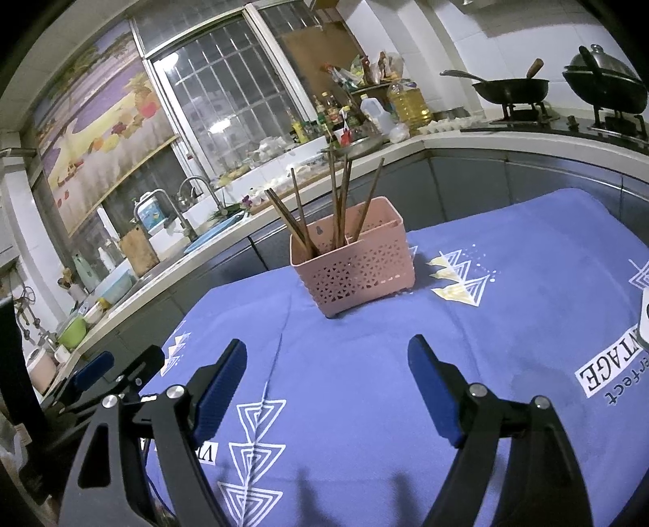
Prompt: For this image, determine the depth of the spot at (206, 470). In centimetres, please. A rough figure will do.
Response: about 23 cm

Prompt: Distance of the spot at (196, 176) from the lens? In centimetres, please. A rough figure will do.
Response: about 102 cm

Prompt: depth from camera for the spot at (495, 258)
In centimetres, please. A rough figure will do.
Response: about 32 cm

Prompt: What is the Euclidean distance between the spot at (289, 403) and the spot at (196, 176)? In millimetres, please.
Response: about 1138 mm

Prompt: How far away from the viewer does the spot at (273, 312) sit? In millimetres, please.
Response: about 457 mm

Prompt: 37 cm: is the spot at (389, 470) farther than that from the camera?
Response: no

